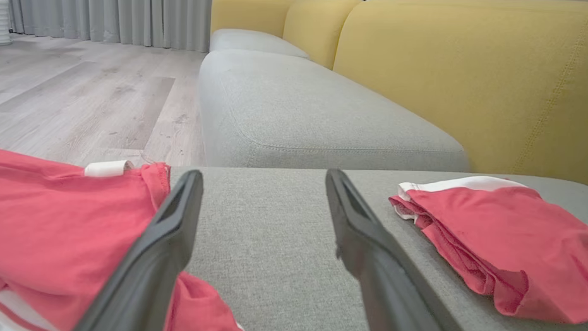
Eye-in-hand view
Input: Tell me the distance between the camera and the spot at (402,82).
1: 81 in
2: 42 in
Output: 2: 42 in
Input: the depth at the spot at (427,55)?
1: 19 in
2: 9 in
3: 76 in
4: 38 in
Output: 4: 38 in
Input: camera to the spot at (36,134) distance pls
1: 43 in
2: 27 in
Output: 1: 43 in
Input: Tell me how far it is between the spot at (374,28) and the spot at (534,329).
1: 11 in
2: 49 in
3: 103 in
4: 23 in
Output: 2: 49 in
